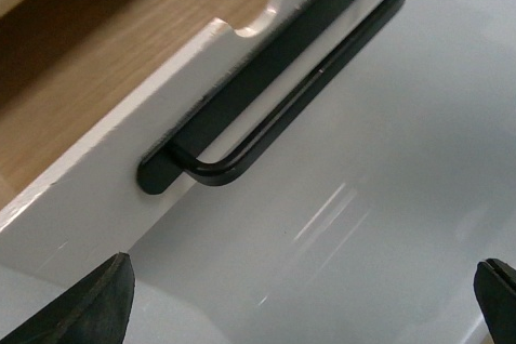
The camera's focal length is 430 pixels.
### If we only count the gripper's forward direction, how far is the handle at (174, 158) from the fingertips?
Around 10.5 centimeters

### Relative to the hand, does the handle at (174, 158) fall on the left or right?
Left

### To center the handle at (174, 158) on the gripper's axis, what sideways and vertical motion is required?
Left by 5.0 centimeters, down by 2.4 centimeters

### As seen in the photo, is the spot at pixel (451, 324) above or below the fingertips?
Below

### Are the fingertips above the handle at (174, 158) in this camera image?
No

